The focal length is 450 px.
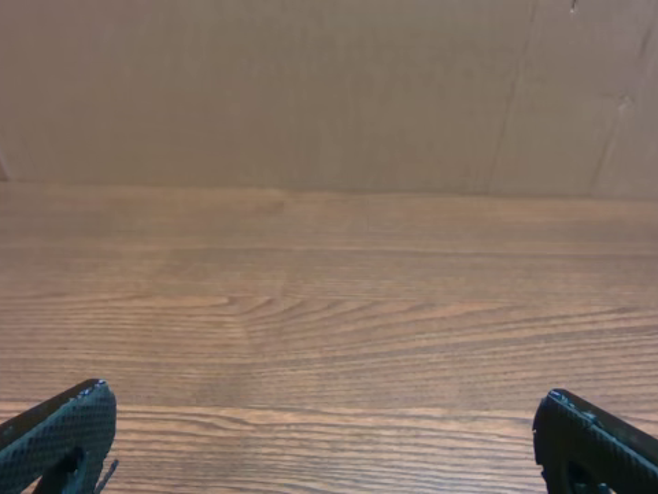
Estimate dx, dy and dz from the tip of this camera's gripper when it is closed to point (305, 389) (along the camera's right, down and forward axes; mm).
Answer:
(-16, 65, 215)

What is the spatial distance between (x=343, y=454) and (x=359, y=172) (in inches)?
15.81

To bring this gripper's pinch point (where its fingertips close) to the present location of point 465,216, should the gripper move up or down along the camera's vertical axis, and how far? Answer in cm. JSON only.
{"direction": "up", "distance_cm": 7.2}

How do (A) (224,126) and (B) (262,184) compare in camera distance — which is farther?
(B) (262,184)

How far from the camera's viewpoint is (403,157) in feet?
1.923

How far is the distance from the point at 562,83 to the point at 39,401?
61.4 centimetres

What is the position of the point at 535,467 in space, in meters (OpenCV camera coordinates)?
(0.123, 0.132, 0.264)

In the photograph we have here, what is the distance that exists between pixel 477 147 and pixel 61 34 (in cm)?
52.1

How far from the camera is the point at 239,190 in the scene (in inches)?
23.66

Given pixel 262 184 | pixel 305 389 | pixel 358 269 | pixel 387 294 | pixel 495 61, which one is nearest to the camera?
pixel 305 389

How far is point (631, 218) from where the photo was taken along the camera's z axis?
0.562 meters

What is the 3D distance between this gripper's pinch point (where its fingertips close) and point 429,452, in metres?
0.208

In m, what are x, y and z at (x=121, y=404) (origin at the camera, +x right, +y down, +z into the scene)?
(-0.138, 0.105, 0.294)

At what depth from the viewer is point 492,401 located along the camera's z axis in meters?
0.306

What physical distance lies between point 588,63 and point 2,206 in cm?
73.1

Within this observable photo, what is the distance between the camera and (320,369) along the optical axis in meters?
0.326

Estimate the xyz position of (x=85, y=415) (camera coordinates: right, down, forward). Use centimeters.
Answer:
(-4.6, 3.2, 8.4)

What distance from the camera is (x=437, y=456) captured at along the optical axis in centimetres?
26.8

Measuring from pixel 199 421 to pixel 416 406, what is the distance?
14.3cm

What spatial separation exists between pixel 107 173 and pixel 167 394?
0.407 m

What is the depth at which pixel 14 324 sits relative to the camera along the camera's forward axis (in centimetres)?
35.9

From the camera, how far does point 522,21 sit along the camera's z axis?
50.0 centimetres

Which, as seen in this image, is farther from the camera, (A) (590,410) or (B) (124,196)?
(B) (124,196)

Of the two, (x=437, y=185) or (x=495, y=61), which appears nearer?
(x=495, y=61)

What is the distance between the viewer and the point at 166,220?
52.2cm

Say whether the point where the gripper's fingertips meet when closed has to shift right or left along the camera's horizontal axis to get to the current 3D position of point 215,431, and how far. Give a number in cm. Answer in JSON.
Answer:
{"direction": "left", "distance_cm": 7.0}

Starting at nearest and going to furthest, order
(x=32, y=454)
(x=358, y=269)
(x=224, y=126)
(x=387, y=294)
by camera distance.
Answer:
(x=32, y=454)
(x=387, y=294)
(x=358, y=269)
(x=224, y=126)
